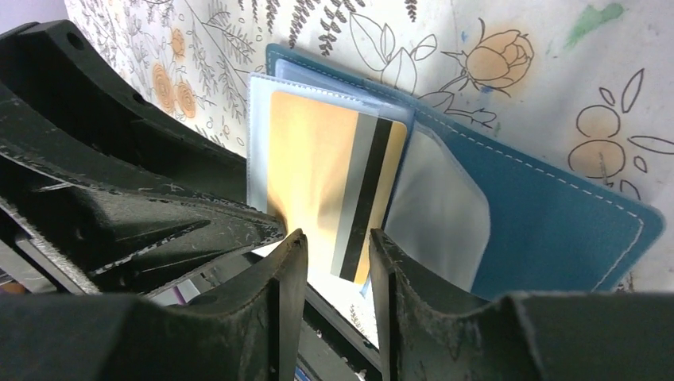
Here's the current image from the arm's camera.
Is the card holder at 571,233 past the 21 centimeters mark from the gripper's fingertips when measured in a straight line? No.
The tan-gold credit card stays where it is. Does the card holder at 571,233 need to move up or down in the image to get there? Up.
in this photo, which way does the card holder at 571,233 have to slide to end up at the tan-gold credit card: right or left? Left.
